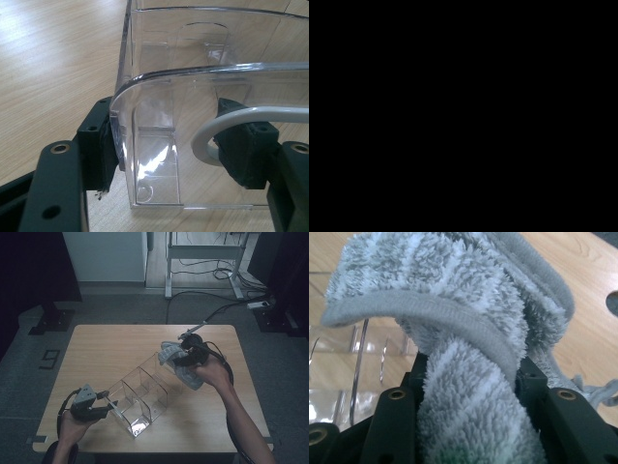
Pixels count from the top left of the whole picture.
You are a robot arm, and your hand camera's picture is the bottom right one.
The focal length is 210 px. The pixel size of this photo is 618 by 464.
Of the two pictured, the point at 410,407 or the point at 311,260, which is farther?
the point at 311,260

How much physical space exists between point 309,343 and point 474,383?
0.33 meters

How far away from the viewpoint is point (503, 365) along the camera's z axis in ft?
0.25

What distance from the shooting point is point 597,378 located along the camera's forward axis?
0.29 m

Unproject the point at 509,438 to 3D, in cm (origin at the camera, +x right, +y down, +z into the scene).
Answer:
(1.4, 2.8, 6.6)

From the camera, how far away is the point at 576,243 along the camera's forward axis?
1.207 ft

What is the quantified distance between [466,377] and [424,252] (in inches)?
1.85

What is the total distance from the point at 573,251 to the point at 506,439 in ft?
1.28

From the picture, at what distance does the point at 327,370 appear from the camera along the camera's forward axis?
0.29m

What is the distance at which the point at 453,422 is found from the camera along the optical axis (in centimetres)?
6.7

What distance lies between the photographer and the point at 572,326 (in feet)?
1.04

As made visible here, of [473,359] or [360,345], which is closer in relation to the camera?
[473,359]

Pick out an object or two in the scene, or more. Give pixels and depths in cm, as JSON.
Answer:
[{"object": "organizer", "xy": [318, 362], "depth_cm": 29.0}, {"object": "cloth", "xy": [463, 314], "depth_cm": 7.4}]

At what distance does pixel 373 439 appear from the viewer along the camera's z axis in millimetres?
52

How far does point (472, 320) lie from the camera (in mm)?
74

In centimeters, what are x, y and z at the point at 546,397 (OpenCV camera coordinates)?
(2.9, 1.8, 7.6)

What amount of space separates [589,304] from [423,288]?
1.087 feet

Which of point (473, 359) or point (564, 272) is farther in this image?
point (564, 272)
